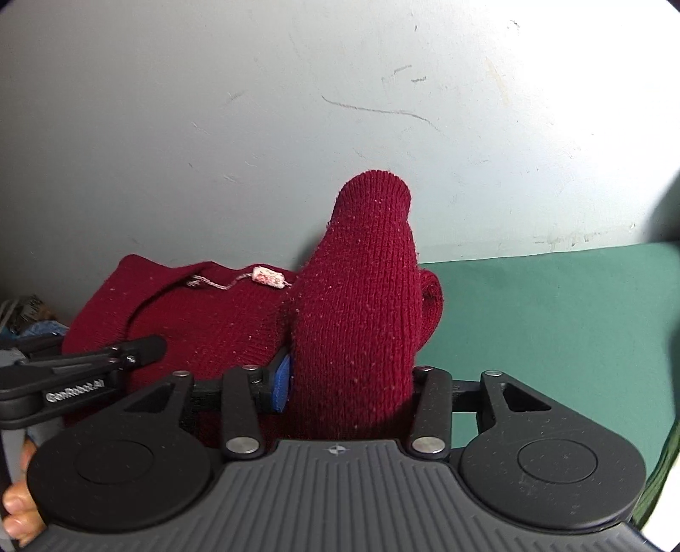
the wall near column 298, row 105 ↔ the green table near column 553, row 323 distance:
22.8 cm
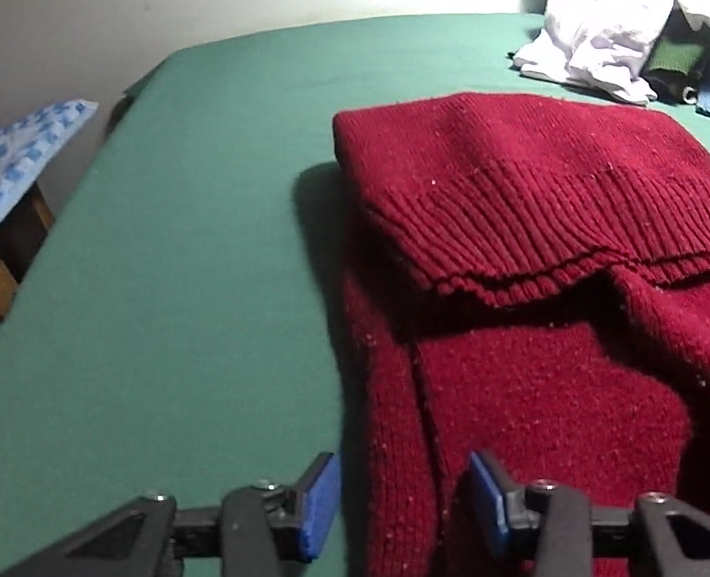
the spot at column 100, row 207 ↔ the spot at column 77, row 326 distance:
12.7 cm
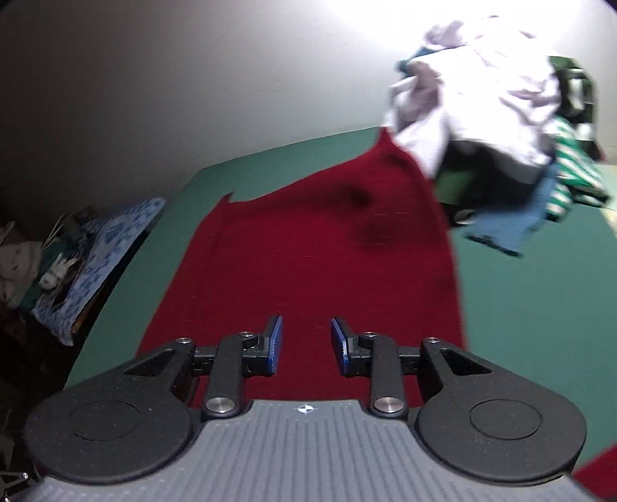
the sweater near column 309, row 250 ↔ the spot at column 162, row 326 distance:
21.2 cm
